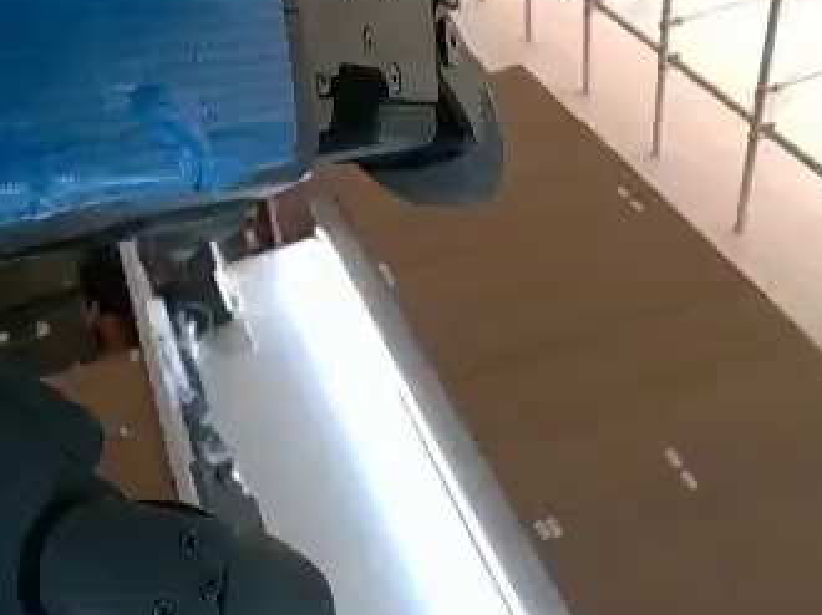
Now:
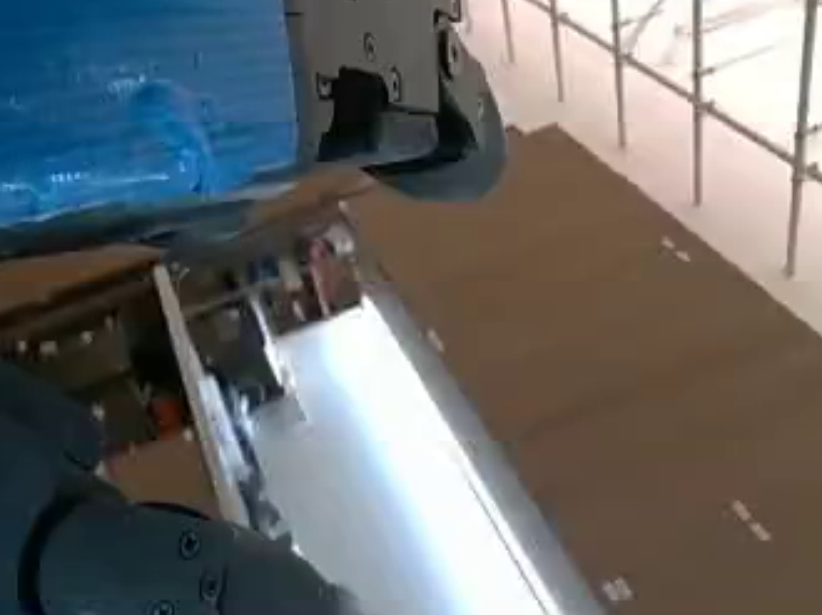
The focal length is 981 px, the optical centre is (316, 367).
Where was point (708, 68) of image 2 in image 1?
[676, 19]
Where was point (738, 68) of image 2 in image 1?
[706, 21]
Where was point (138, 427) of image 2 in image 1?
[83, 345]
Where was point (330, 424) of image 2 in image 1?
[275, 352]
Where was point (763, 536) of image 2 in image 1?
[692, 484]
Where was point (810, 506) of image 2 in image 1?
[739, 457]
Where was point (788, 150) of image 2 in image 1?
[747, 108]
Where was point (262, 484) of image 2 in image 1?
[206, 408]
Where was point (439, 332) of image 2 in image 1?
[390, 265]
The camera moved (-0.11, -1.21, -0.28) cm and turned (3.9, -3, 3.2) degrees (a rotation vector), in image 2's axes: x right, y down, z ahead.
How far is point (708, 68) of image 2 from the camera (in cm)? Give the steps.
Match in image 1: (676, 19)
Lens distortion: small
Without the rotation = (676, 19) rotated by (-3.9, 3, -3.2) degrees = (708, 66)
Shift in y = 66 − 68 = -2 px, too small to triangulate
Estimated depth ≈ 360.4 cm
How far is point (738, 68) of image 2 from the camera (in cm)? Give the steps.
Match in image 1: (706, 21)
Lens distortion: small
Without the rotation = (706, 21) rotated by (-3.9, 3, -3.2) degrees = (739, 65)
Shift in y = 65 − 68 = -3 px, too small to triangulate
Estimated depth ≈ 350.5 cm
